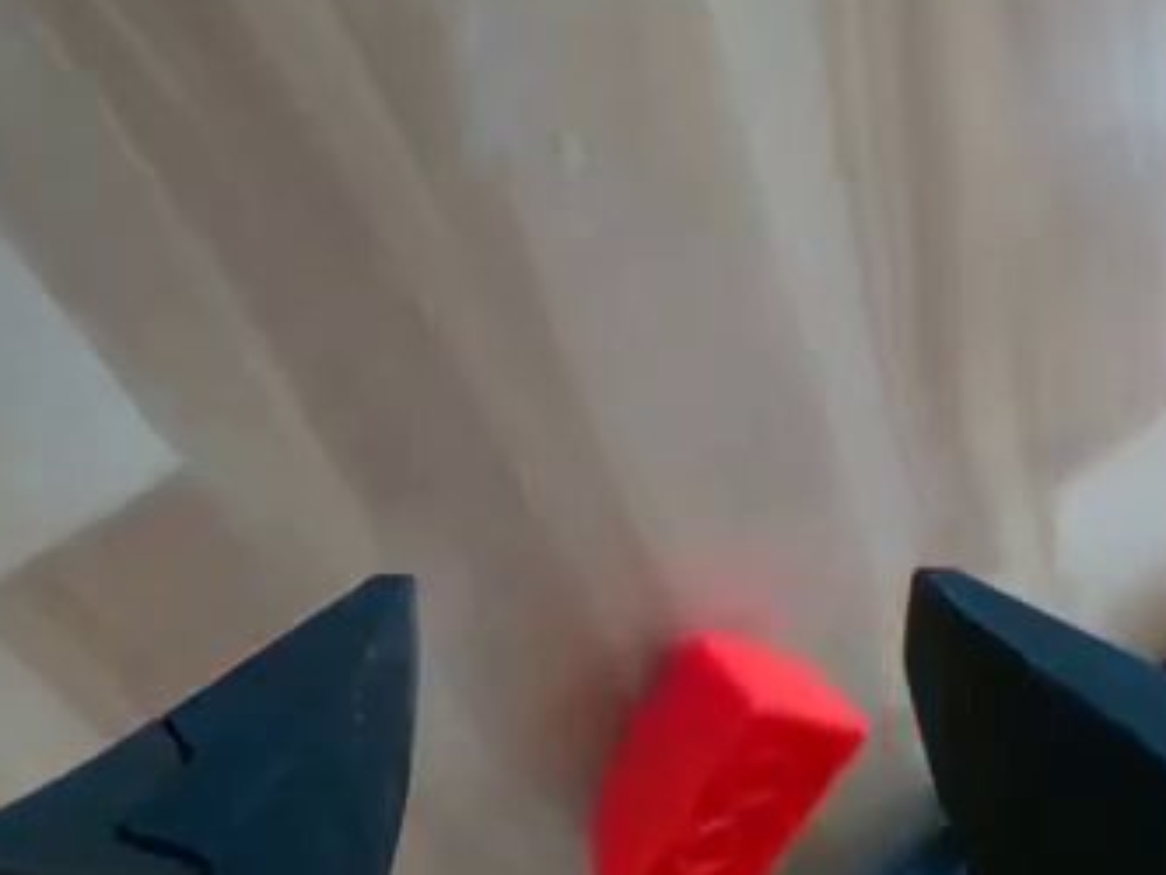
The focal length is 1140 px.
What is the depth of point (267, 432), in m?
0.152
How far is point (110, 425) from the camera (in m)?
0.142
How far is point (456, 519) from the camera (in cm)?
17.4
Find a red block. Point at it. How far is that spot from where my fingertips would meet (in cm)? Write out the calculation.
Where the fingertips would meet: pixel (677, 612), depth: about 10.9 cm
Red block: pixel (744, 736), depth: about 19.2 cm
Ahead = object depth - fingertip depth = 19.2 - 10.9 = 8.3 cm
Right of the fingertips: about 1.9 cm
Down from the fingertips: about 3.5 cm
Distance = sqrt(ahead^2 + right^2 + down^2) = sqrt(8.3^2 + 1.9^2 + 3.5^2) = 9.2 cm
